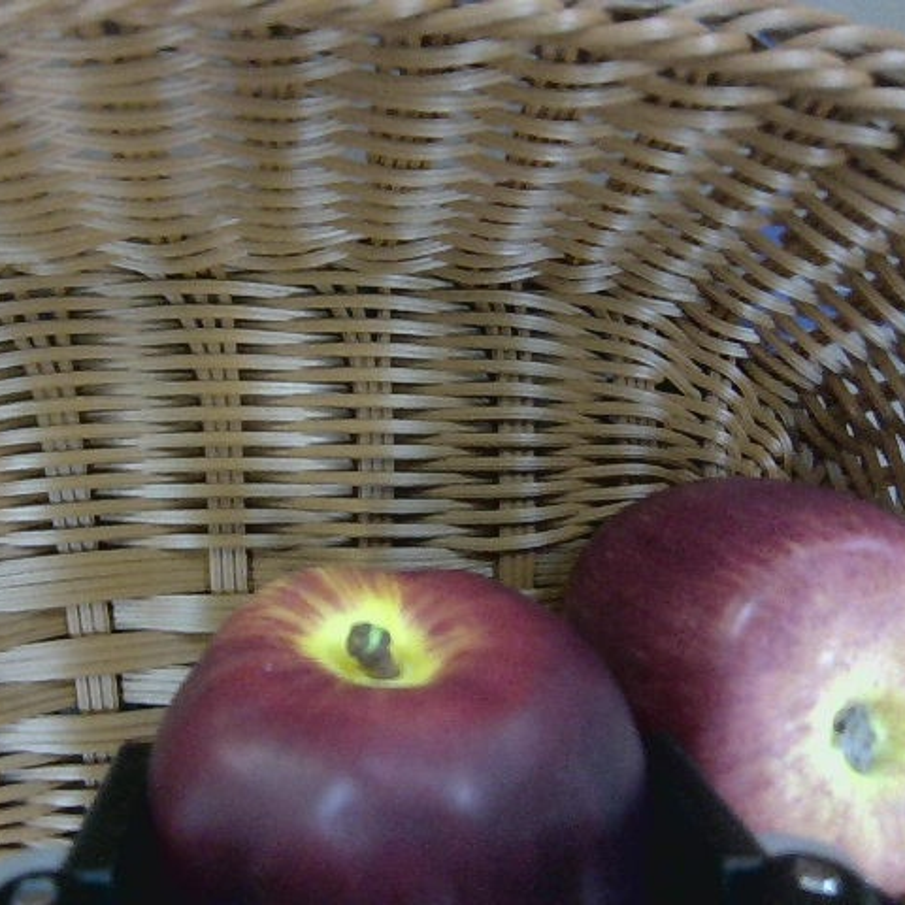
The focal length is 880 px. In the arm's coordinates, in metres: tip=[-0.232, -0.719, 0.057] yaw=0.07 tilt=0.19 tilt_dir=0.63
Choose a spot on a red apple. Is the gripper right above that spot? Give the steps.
Red apple: pixel (383, 736)
Going straight down, the gripper lands at: (390, 768)
Offset right in the image ≈ -0.010 m
Offset up in the image ≈ 0.019 m
Image right, in the arm's axes = (cos(yaw), sin(yaw)) = (cos(0.07), sin(0.07)) = (0.998, 0.070)
Image up, in the arm's axes = (-sin(yaw), cos(yaw)) = (-0.070, 0.998)
Move = offset right × image right + offset up × image up = -0.010 × (0.998, 0.070) + 0.019 × (-0.070, 0.998) = (-0.011, 0.018) m
Target = tip + move = (-0.232, -0.719) + (-0.011, 0.018) = (-0.243, -0.701) m
Length of the move = √((-0.011)² + 0.018²) = 0.021 m
Lined up (within 0.02 m)? 0.021 ≥ 0.02, so no
